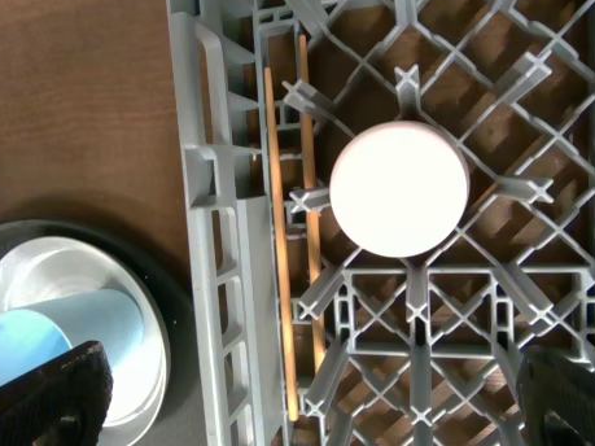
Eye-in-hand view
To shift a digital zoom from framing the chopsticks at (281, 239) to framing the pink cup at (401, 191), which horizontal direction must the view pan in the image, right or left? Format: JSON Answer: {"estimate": "right"}
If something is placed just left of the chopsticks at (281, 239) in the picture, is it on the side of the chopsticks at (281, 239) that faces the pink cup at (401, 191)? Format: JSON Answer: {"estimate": "no"}
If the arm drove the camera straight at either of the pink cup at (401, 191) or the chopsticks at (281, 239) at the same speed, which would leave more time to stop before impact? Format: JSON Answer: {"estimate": "the chopsticks"}
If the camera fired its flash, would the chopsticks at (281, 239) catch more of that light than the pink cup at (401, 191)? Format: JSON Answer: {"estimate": "no"}
